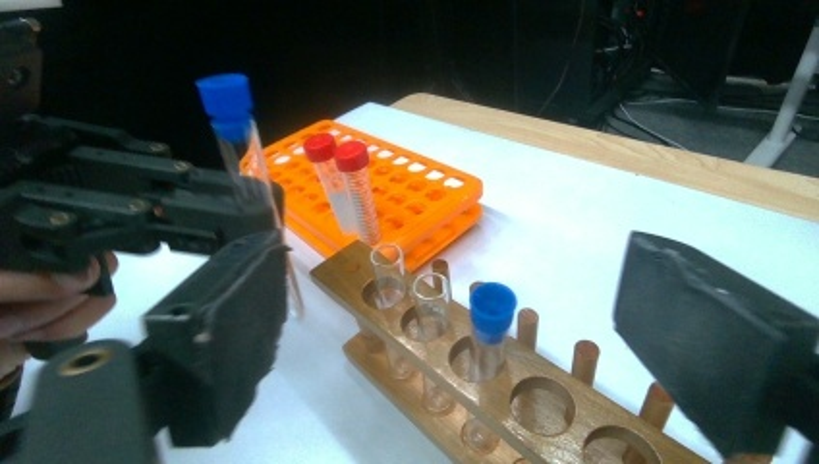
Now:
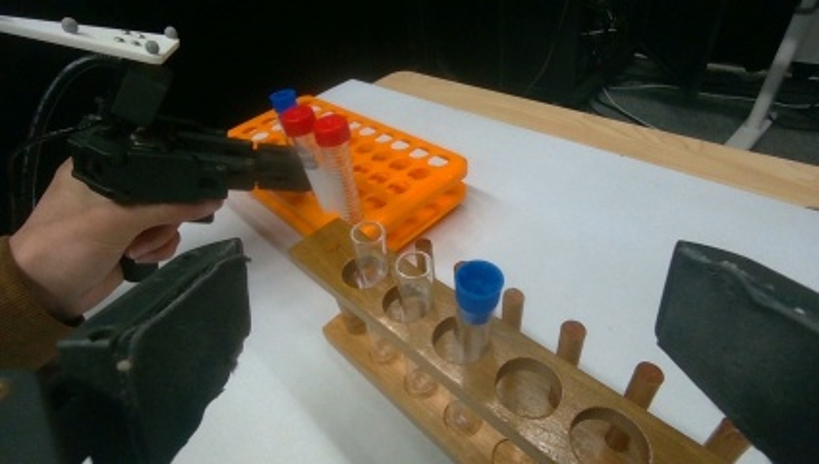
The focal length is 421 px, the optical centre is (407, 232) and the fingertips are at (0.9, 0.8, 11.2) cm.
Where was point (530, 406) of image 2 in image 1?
[546, 426]
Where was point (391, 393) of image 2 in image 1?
[409, 411]
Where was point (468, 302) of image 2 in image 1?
[482, 322]
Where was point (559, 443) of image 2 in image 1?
[572, 461]
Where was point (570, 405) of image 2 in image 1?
[583, 422]
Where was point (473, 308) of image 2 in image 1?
[488, 328]
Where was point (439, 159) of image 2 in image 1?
[455, 180]
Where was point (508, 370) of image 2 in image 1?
[523, 388]
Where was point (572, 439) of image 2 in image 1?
[587, 458]
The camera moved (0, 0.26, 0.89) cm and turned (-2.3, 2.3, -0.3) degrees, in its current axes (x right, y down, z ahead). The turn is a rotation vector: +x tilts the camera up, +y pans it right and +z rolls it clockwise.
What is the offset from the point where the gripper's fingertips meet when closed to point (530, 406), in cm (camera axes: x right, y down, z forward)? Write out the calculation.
In image 1: (546, 426)
Lens distortion: small
With the camera's turn undone = (546, 426) rotated by (2.3, -2.3, 0.3) degrees = (524, 404)
Shift in x = 524 − 530 = -6 px, too small to triangulate
Estimated depth ≈ 14.7 cm
Right of the camera = (x − centre x) × depth ÷ focal length = (530 − 407) × 14.7 ÷ 421 = 4.3 cm
Down from the camera = (y − centre y) × depth ÷ focal length = (406 − 232) × 14.7 ÷ 421 = 6.1 cm
Offset = (right, down, depth) − fingertips = (4.3, 6.1, 14.7) − (0.9, 0.8, 11.2) = (3.4, 5.3, 3.5) cm
Between the fingers? no
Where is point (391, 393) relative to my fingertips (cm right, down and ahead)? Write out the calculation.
In image 1: (409, 411)
Lens distortion: small
With the camera's turn undone = (409, 411) rotated by (2.3, -2.3, 0.3) degrees = (391, 391)
Shift in y = 391 − 393 = -2 px, too small to triangulate
Estimated depth ≈ 23.0 cm
Right of the camera = (x − centre x) × depth ÷ focal length = (391 − 407) × 23.0 ÷ 421 = -0.9 cm
Down from the camera = (y − centre y) × depth ÷ focal length = (393 − 232) × 23.0 ÷ 421 = 8.8 cm
Offset = (right, down, depth) − fingertips = (-0.9, 8.8, 23.0) − (0.9, 0.8, 11.2) = (-1.8, 8.0, 11.8) cm
Between the fingers? no
